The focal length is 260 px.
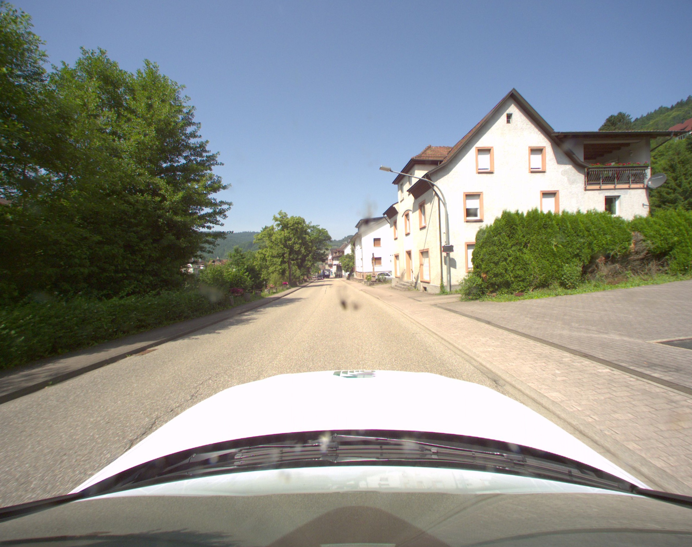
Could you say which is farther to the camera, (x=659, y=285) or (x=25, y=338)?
(x=659, y=285)

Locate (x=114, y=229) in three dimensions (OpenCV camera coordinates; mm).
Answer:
(-8268, -1454, 9048)

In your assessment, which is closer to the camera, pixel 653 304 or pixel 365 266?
pixel 653 304

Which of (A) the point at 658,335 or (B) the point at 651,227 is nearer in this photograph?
(A) the point at 658,335

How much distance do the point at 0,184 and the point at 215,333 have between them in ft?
18.2

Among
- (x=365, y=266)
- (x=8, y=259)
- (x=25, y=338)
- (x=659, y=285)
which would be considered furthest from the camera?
(x=365, y=266)

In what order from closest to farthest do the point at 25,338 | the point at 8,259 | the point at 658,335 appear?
the point at 658,335
the point at 25,338
the point at 8,259

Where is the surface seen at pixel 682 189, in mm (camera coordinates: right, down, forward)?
(51164, -12497, 39954)

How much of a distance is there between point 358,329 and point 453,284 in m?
10.5

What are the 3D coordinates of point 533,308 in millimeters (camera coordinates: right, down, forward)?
(5758, 1144, 8143)

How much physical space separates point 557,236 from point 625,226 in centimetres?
330

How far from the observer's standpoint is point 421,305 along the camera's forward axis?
11.4m

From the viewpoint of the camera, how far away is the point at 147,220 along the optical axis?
32.6 feet

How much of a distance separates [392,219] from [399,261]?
4576 mm

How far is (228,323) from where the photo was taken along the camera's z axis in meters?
9.61

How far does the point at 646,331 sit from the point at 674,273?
436 inches

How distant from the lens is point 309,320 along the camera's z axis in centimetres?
870

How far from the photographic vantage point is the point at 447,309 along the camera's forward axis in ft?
31.8

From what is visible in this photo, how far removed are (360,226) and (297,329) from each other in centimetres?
4000

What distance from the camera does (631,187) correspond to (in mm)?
16639

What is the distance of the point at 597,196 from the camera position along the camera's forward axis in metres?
16.5

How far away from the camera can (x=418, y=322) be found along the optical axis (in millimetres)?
8003

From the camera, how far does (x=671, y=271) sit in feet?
38.0
